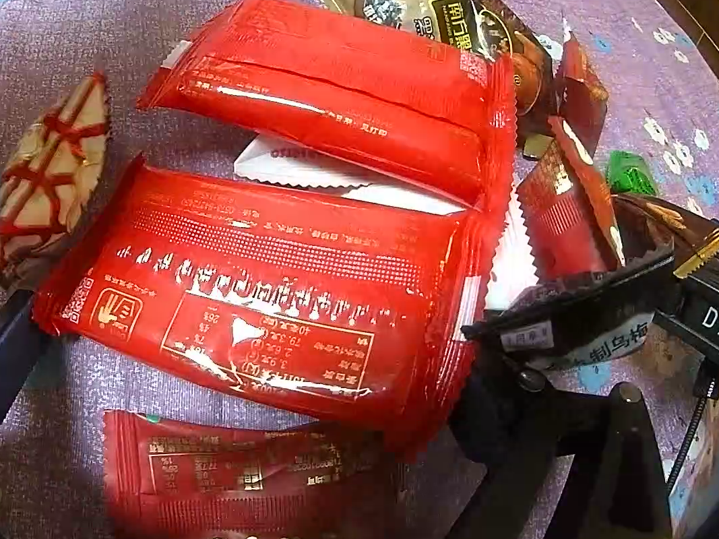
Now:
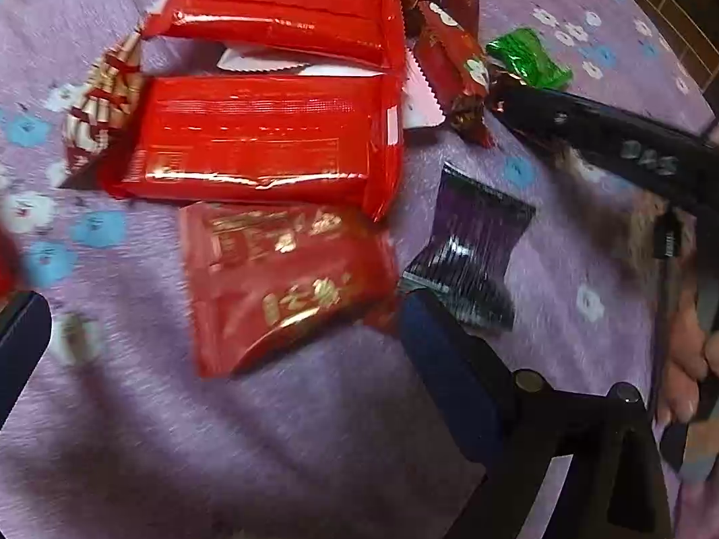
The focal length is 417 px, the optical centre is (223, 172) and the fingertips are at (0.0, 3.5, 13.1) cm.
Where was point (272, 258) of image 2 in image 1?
[229, 495]
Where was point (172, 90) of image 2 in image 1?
[157, 190]
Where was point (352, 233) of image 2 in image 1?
[352, 471]
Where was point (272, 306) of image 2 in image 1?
out of view
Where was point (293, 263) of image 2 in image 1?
[258, 506]
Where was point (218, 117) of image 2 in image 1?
[207, 251]
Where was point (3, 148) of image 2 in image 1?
out of view
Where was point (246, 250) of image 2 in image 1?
[193, 482]
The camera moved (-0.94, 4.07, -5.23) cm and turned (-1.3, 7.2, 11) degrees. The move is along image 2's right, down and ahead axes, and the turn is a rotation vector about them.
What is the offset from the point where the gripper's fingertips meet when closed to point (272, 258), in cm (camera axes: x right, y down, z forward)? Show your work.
Same point in image 1: (229, 495)
Lens distortion: too large to triangulate
Depth: about 12.0 cm
Right of the camera = (x - centre x) * depth / focal length = (272 - 223) * 12.0 / 417 = 1.4 cm
Down from the camera = (y - centre y) * depth / focal length = (258 - 172) * 12.0 / 417 = 2.5 cm
Offset = (right, down, depth) - fingertips = (1.4, 2.5, 12.0) - (0.0, 3.5, 13.1) = (1.4, -1.0, -1.1) cm
Between the fingers? maybe
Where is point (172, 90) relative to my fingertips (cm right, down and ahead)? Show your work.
Same point in image 1: (157, 190)
Lens distortion: small
Without the rotation = (157, 190) rotated by (1.3, -7.2, -11) degrees = (106, 199)
Parallax in y = 199 - 90 = 109 px
Pixels from centre = 199 - 172 = 27 px
Depth = (focal length * move down - pixels from centre * move ahead) / parallax = (417 * 4.07 - 27 * (-5.23)) / 109 = (1697.19 - (-141.21)) / 109 = 1838.4 / 109 = 16.9 cm
Right of the camera = (x - centre x) * depth / focal length = (172 - 223) * 16.9 / 417 = -2.1 cm
Down from the camera = (y - centre y) * depth / focal length = (90 - 172) * 16.9 / 417 = -3.3 cm
Offset = (right, down, depth) - fingertips = (-2.1, -3.3, 16.9) - (0.0, 3.5, 13.1) = (-2.1, -6.8, 3.8) cm
Between the fingers? no
